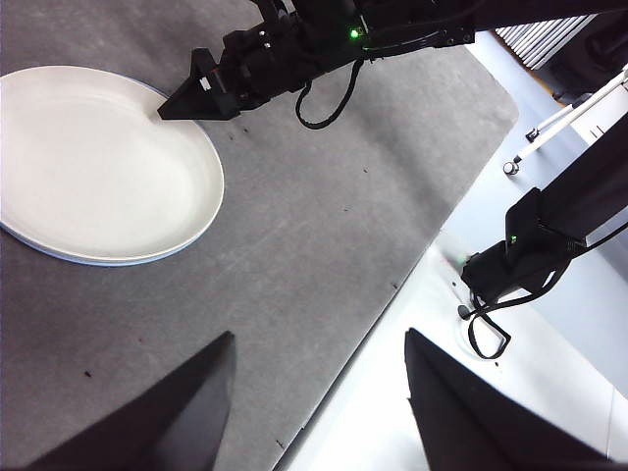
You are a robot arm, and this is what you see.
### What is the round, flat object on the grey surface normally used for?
Serving food

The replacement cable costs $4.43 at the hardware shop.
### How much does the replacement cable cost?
$4.43

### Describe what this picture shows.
A black robot gripper reaches to the edge of a white plate on a grey table, while another black robot arm is seen off to the right.

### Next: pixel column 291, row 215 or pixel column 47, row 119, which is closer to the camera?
pixel column 47, row 119

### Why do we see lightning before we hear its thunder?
Light travels through air much faster than sound does.

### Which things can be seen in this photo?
A white plate, a grey tabletop, two black robot arms with grippers, and part of a metal frame on wheels.

